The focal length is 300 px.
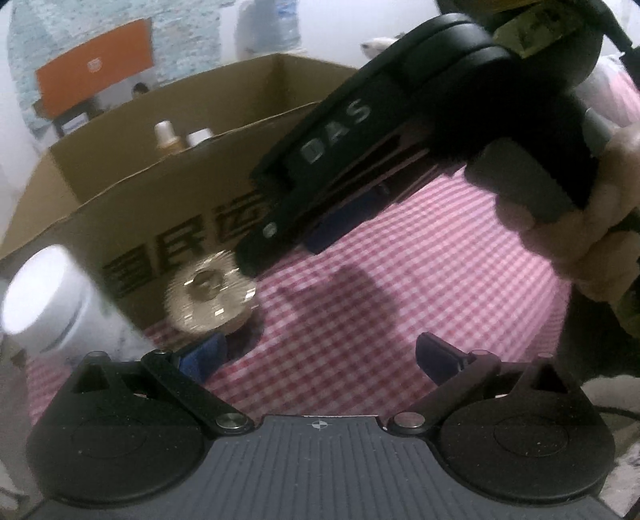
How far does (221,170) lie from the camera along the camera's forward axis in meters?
0.157

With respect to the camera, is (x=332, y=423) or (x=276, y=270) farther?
(x=276, y=270)

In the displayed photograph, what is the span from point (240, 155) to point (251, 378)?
0.436 feet

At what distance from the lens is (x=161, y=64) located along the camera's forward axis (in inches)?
47.11

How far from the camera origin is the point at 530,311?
19.4 centimetres

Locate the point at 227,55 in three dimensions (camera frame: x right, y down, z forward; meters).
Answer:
(-0.544, -1.228, 1.386)

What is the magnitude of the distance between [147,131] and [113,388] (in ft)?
1.057

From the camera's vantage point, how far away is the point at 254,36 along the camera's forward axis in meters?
1.335

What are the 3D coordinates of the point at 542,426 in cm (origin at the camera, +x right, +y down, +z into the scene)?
(5.3, 3.8, 4.9)

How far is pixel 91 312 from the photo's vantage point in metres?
0.123

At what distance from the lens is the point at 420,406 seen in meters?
0.068

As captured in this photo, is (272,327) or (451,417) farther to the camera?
(272,327)

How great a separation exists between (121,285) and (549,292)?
1.072 feet

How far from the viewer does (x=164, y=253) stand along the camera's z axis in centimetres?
16.8

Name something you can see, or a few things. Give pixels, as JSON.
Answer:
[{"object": "jar", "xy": [212, 296]}]

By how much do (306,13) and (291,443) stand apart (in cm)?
208.0

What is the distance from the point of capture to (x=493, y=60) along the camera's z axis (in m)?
0.055

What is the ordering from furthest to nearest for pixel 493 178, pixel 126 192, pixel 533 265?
pixel 533 265
pixel 126 192
pixel 493 178
